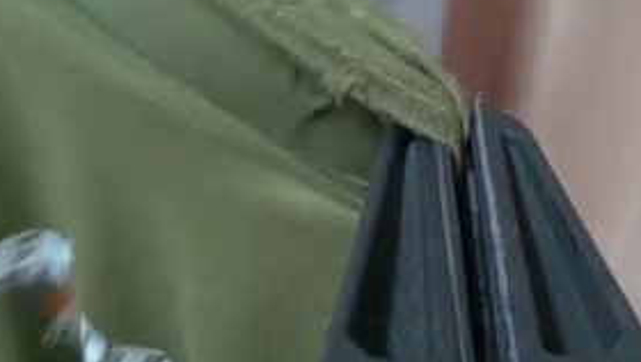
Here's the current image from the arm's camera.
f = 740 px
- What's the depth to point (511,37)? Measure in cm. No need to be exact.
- 61 cm
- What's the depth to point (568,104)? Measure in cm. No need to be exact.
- 61 cm
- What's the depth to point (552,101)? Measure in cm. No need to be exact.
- 62 cm
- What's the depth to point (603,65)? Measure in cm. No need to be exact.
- 57 cm
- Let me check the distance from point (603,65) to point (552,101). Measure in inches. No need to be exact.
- 2 in
